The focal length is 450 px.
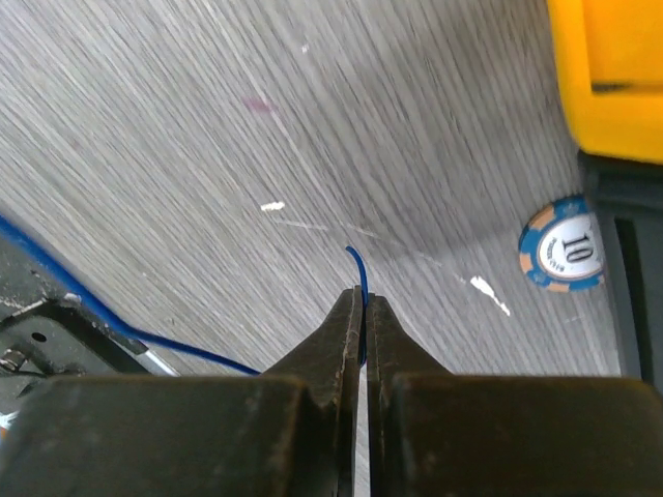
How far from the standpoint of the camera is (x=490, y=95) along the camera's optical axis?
12.7 cm

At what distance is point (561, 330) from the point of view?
178 mm

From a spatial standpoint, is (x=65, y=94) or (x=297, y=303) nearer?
(x=65, y=94)

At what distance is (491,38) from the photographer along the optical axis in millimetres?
119

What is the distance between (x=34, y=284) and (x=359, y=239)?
0.455 ft

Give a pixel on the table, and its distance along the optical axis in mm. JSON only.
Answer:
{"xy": [202, 300], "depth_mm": 192}

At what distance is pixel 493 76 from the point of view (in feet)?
0.407

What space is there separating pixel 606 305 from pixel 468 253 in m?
0.062

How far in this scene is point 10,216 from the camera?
0.581 feet

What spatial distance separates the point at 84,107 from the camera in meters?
0.147

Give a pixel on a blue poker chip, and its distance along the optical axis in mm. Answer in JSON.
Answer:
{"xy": [564, 244], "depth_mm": 151}

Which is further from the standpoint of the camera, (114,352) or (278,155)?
(114,352)

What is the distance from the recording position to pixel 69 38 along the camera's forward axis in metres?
0.135

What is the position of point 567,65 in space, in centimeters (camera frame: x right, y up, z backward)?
(5.0, 3.9, -9.0)

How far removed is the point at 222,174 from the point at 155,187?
25 mm

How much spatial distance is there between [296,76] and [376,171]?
0.125 feet

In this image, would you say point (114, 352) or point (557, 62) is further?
point (114, 352)

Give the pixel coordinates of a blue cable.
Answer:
(364, 280)

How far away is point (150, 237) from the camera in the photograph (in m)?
0.175

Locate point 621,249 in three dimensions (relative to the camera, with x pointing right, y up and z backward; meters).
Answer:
(0.076, 0.000, -0.111)
